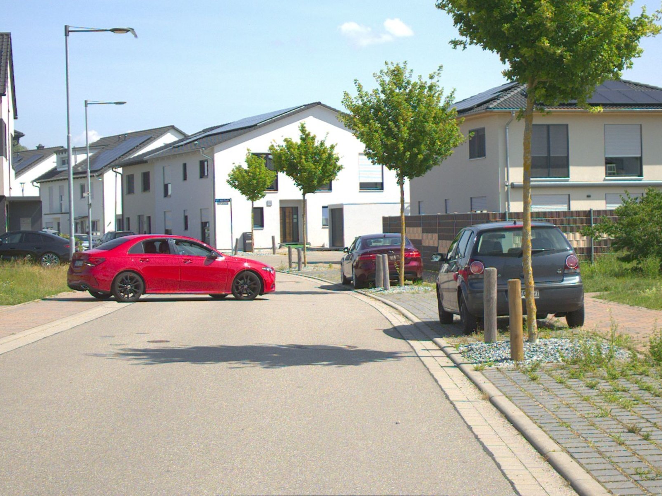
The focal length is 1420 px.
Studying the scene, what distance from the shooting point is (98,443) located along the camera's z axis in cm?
980

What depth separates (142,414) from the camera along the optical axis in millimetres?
11323

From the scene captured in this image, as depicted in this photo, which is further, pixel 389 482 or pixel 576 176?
pixel 576 176

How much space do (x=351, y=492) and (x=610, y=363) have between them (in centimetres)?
628

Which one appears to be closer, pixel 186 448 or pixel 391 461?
pixel 391 461

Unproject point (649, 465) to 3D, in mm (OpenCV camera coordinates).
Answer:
(1939, 1316, 8621)

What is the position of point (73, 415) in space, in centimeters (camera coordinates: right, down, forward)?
(-205, 132, 1130)

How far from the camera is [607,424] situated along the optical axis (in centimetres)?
1042

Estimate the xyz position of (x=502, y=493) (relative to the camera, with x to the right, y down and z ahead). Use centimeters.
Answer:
(97, 138, 803)

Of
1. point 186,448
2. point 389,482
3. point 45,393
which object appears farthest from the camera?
point 45,393

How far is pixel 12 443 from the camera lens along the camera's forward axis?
9.74m

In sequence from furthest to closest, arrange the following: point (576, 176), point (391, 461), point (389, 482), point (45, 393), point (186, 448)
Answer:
point (576, 176) > point (45, 393) > point (186, 448) > point (391, 461) > point (389, 482)

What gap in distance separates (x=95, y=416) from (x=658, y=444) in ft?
14.5

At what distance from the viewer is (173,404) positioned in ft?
39.1

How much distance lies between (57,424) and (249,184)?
206ft

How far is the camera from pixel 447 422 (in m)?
10.9

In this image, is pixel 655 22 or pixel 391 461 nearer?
pixel 391 461

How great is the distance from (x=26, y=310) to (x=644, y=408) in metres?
15.9

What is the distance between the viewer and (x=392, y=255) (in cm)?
3589

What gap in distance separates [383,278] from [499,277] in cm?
2078

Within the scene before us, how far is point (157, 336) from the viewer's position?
19.3m

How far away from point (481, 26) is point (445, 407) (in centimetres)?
585

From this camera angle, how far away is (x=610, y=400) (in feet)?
38.1
